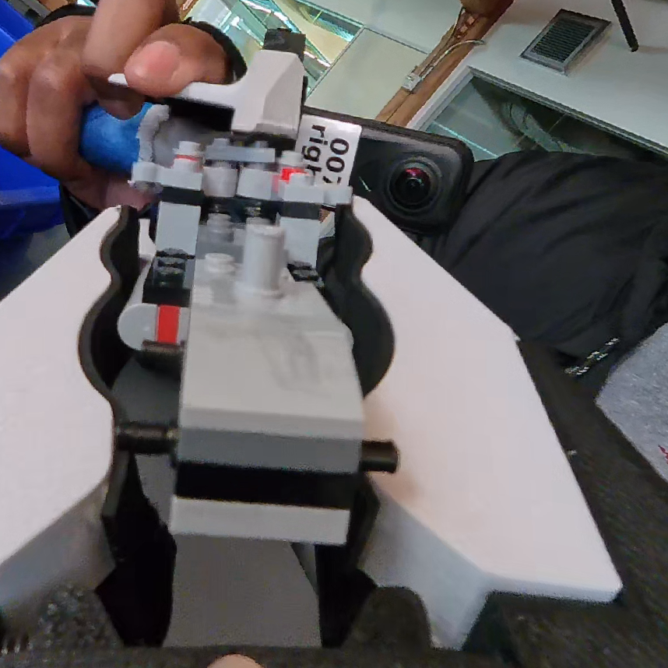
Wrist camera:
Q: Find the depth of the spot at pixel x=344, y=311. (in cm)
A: About 11.4 centimeters
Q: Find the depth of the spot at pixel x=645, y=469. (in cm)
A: About 8.3 centimeters
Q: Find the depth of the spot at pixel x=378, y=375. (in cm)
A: About 9.5 centimeters
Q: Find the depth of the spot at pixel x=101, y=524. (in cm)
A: About 7.0 centimeters
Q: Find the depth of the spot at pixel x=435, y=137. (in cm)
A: About 28.0 centimeters
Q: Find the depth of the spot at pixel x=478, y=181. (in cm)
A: About 47.2 centimeters
